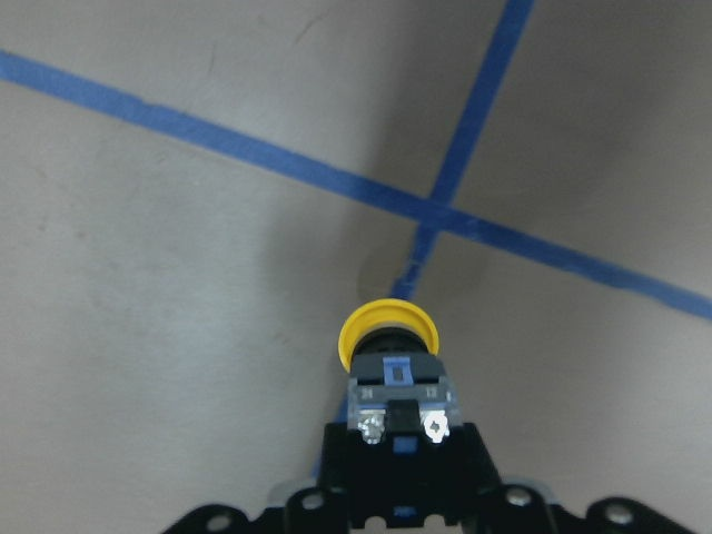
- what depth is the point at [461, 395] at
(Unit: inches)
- The camera is 9.9in from the point at [461, 395].
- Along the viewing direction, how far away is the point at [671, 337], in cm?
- It's about 25.0cm away.
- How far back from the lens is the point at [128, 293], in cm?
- It's about 21.8cm away.
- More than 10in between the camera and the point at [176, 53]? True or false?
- False
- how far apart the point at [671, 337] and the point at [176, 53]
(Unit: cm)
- About 25.3cm.
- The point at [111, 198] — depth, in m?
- Around 0.204m.
